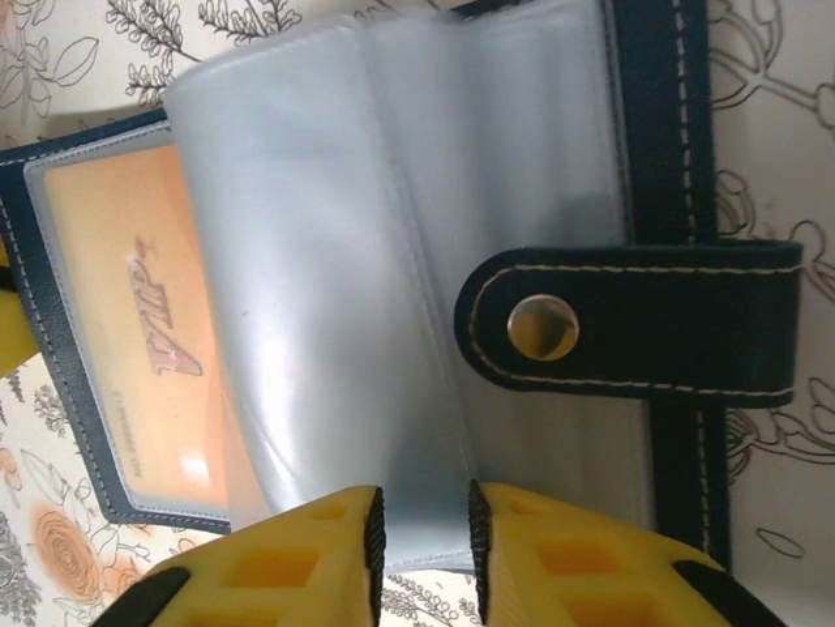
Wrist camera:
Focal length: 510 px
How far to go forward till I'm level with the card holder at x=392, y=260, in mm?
12 millimeters
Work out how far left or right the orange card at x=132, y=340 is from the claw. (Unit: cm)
7.1 centimeters to the left
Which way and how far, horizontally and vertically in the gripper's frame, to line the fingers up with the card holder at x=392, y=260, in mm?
6 millimeters to the left / 43 millimeters up
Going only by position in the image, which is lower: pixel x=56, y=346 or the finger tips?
the finger tips
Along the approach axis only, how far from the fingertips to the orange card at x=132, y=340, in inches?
1.5 inches
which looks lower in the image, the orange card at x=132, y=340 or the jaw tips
the jaw tips
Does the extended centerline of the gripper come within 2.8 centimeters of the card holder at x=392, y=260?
no
